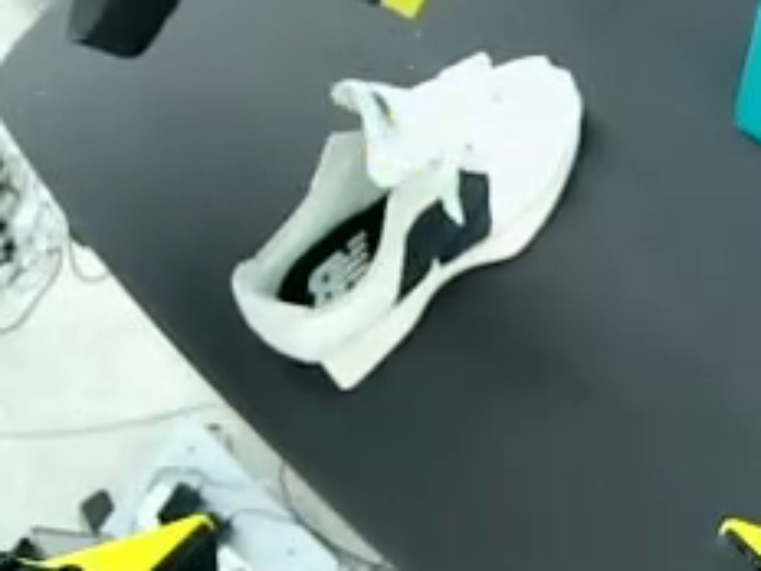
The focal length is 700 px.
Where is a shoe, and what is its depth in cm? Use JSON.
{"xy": [447, 178], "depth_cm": 44.3}
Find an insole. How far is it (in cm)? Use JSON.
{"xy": [329, 267], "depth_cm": 47.6}
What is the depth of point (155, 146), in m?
0.611
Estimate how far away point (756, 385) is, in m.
0.442
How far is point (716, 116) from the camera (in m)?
0.518
